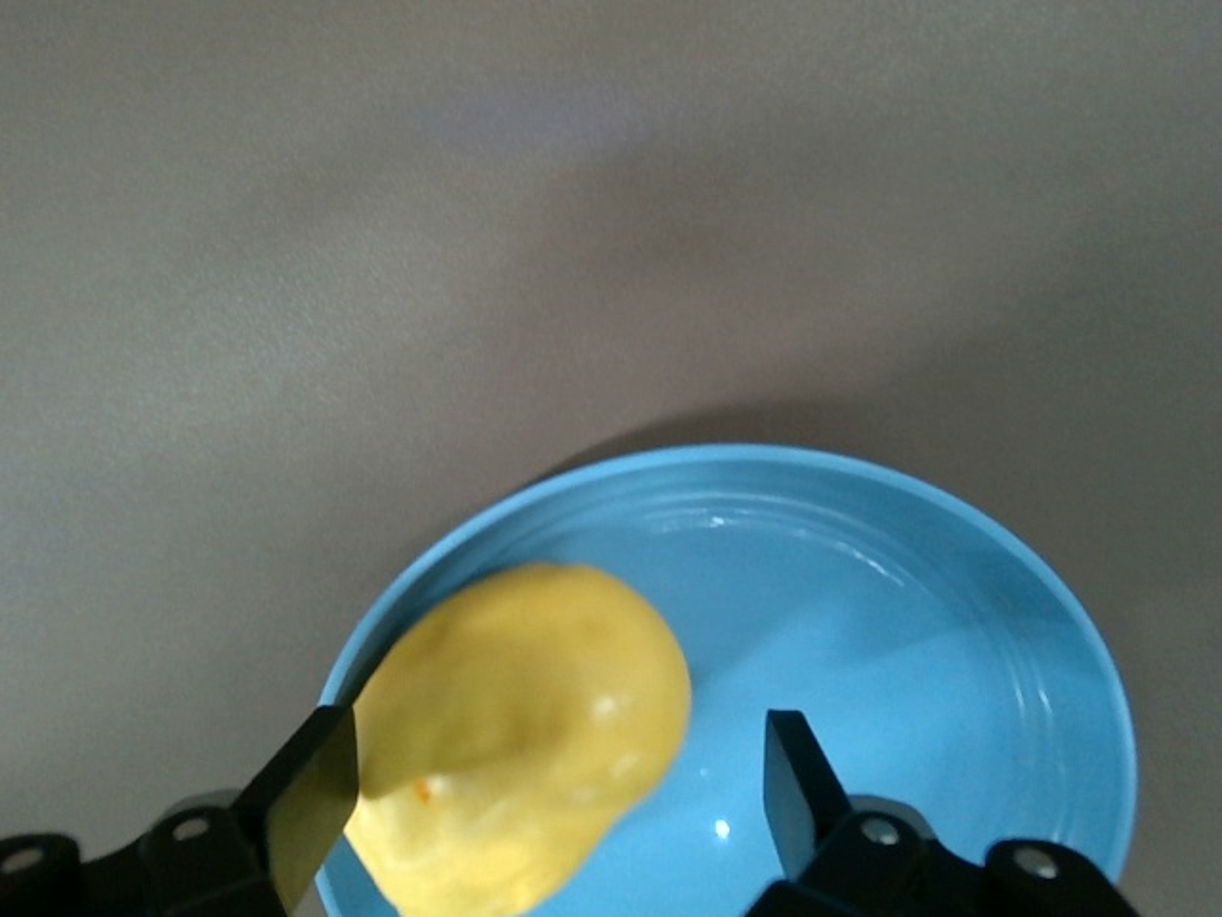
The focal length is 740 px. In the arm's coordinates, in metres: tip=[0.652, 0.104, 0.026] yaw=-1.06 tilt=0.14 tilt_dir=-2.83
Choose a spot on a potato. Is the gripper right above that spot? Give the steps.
Potato: at (518, 734)
Where the gripper would land: (567, 730)
Error right in the image ≈ -0.007 m
Error up in the image ≈ 0.013 m
Image right, in the arm's axes = (cos(yaw), sin(yaw)) = (cos(-1.06), sin(-1.06)) = (0.489, -0.872)
Image up, in the arm's axes = (-sin(yaw), cos(yaw)) = (0.872, 0.489)
Move = error right × image right + error up × image up = -0.007 × (0.489, -0.872) + 0.013 × (0.872, 0.489) = (0.008, 0.012) m
Target = tip + move = (0.652, 0.104) + (0.008, 0.012) = (0.660, 0.116) m
Length of the move = √(0.008² + 0.012²) = 0.014 m
Lined up (within 0.02 m)? 0.014 < 0.02, so yes
